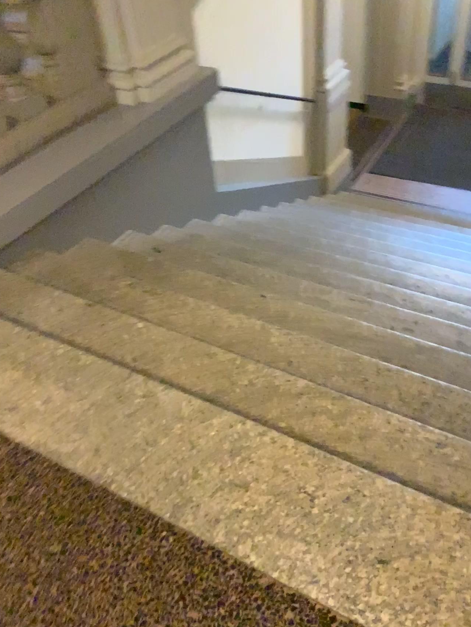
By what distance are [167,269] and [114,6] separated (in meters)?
1.54

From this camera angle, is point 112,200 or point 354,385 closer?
point 354,385

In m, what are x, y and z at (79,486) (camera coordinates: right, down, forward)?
(-0.41, 0.46, 1.56)

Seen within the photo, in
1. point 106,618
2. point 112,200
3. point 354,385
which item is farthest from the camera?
point 112,200

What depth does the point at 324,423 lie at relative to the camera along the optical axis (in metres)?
1.82

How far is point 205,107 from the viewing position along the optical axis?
416cm

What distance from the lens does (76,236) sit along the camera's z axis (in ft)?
10.2

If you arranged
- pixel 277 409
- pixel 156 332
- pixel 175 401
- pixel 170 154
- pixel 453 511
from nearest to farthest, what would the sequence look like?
pixel 453 511 < pixel 175 401 < pixel 277 409 < pixel 156 332 < pixel 170 154

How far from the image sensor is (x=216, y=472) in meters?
1.55

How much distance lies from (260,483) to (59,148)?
88.0 inches

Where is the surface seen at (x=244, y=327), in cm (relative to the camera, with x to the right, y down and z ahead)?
(4, 6, 242)

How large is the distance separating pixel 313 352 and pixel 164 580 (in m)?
1.13

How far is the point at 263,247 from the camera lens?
12.2 feet

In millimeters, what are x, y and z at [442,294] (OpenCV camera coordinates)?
(1161, -107, 3257)

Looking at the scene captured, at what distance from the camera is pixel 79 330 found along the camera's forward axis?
2.21 metres

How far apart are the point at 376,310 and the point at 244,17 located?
2.53m

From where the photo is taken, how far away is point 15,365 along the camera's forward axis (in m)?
1.91

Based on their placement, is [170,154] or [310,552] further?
[170,154]

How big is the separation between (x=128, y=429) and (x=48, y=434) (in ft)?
0.76

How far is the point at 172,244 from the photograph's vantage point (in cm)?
353

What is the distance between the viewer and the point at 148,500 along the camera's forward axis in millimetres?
1506

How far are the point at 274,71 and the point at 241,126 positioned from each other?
0.56m

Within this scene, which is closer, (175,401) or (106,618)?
(106,618)
